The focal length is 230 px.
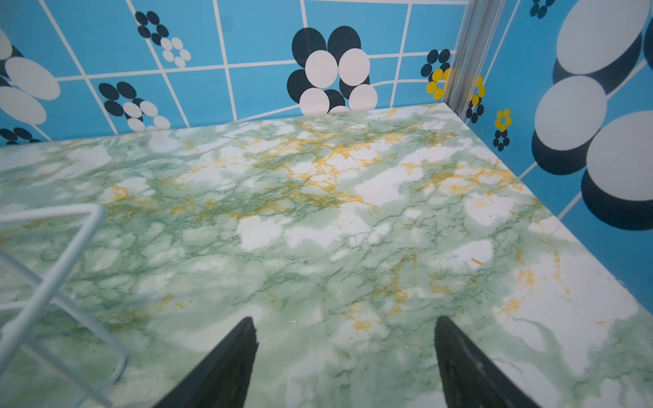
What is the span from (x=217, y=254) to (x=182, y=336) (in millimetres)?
65

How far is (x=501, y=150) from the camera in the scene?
369 mm

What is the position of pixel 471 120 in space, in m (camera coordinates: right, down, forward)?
(0.237, -0.136, 0.429)

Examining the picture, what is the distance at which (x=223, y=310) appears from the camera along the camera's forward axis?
0.591 ft

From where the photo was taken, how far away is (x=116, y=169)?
30.4 cm

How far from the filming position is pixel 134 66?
34.5 cm

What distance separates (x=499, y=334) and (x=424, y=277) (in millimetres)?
61

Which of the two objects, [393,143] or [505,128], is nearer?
[393,143]

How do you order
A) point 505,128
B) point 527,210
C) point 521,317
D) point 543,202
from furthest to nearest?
point 505,128 > point 543,202 > point 527,210 > point 521,317

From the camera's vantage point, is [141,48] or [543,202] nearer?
[543,202]

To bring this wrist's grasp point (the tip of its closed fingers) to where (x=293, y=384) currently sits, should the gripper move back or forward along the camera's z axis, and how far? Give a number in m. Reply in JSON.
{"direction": "forward", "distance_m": 0.054}

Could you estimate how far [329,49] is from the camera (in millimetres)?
371

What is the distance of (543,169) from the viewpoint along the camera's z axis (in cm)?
30.4

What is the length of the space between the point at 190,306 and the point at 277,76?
1.119ft

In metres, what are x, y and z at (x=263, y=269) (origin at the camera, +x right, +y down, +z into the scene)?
(-0.072, 0.060, 0.202)

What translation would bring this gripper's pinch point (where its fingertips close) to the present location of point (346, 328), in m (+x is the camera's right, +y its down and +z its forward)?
(0.002, 0.040, 0.075)

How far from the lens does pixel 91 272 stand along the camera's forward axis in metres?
0.206

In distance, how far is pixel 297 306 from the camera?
0.180 m

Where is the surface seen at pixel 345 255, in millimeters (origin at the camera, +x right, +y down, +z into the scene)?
(1, 49, 210)

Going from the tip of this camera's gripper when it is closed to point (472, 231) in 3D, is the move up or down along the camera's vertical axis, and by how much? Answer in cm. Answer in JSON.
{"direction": "up", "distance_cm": 2.0}

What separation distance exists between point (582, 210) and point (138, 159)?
0.567 meters

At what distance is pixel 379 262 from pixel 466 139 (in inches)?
9.29

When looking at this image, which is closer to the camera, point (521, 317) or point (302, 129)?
point (521, 317)

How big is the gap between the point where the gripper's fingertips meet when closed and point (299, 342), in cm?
8.9

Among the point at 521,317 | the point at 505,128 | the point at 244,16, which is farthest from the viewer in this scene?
the point at 505,128

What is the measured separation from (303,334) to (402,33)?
1.378 feet

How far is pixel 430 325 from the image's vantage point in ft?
0.558
